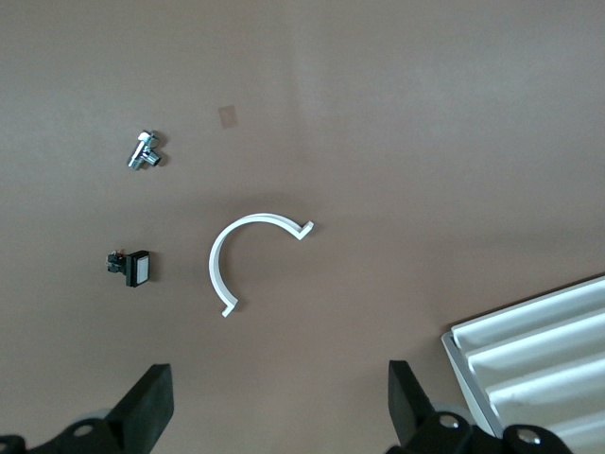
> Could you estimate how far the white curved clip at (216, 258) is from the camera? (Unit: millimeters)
556mm
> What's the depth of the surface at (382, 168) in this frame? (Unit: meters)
0.516m
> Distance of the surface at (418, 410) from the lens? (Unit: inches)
4.5in
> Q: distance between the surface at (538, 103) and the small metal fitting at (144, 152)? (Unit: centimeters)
54.4cm
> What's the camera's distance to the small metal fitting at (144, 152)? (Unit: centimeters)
52.1cm
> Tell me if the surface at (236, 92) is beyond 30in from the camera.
no
